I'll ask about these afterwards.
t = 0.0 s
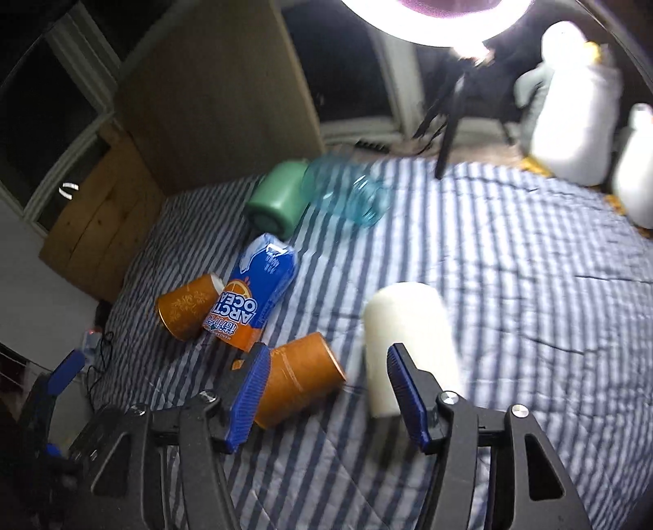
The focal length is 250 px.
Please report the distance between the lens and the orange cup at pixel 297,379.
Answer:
From the viewpoint of this photo, the orange cup at pixel 297,379 is 7.9 in away.
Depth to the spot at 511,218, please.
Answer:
The spot at 511,218 sits 10.0 in from the camera.
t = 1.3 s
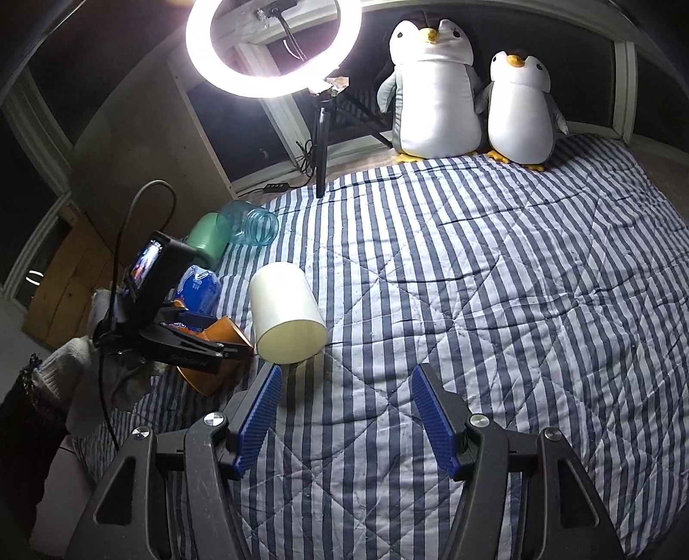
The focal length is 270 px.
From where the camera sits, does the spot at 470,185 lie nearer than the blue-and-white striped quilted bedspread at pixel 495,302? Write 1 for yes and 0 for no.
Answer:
0
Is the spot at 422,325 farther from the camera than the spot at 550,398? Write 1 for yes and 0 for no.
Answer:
1
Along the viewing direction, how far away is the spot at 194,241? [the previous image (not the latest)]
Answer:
The camera's distance to the spot at 194,241 comes out to 17.9 in.
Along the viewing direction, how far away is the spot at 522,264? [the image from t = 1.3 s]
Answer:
The distance between the lens and the spot at 522,264 is 10.4 in.
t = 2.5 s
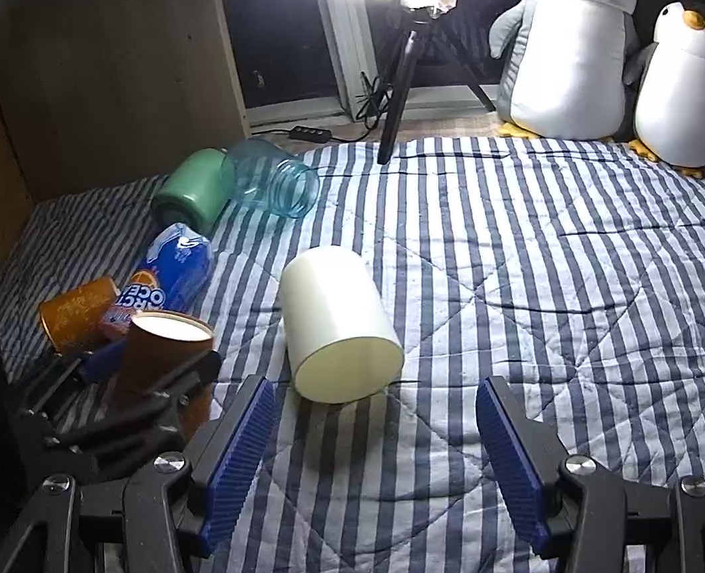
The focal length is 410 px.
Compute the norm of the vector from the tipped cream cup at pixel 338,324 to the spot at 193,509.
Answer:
The vector from the tipped cream cup at pixel 338,324 to the spot at 193,509 has a length of 7.5 in.
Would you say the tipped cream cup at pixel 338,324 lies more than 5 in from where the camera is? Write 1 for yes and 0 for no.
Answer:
1
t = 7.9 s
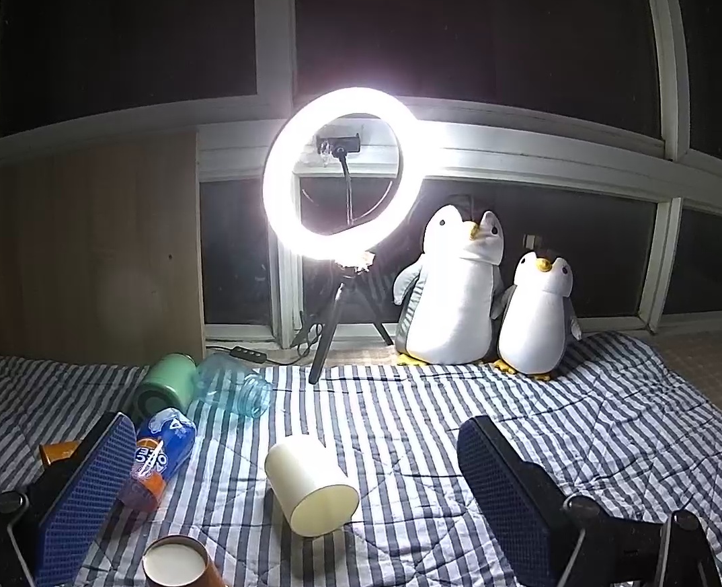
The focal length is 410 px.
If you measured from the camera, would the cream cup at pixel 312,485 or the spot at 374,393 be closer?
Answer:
Checking the cream cup at pixel 312,485 against the spot at 374,393, the one with less depth is the cream cup at pixel 312,485.
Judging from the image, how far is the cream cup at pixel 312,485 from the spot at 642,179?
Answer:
The distance separating the cream cup at pixel 312,485 and the spot at 642,179 is roughly 36.0 in.
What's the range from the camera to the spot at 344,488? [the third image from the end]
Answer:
The z-distance from the camera to the spot at 344,488 is 8.2 in.
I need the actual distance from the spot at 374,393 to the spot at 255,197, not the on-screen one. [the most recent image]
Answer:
A string stretched from the spot at 374,393 to the spot at 255,197 would measure 16.7 in.
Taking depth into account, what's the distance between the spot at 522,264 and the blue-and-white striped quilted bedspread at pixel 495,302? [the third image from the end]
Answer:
The actual distance between the spot at 522,264 and the blue-and-white striped quilted bedspread at pixel 495,302 is close to 2.6 in.
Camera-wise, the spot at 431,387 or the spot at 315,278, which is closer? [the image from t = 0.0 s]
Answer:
In the depth comparison of the spot at 431,387 and the spot at 315,278, the closer one is the spot at 431,387.
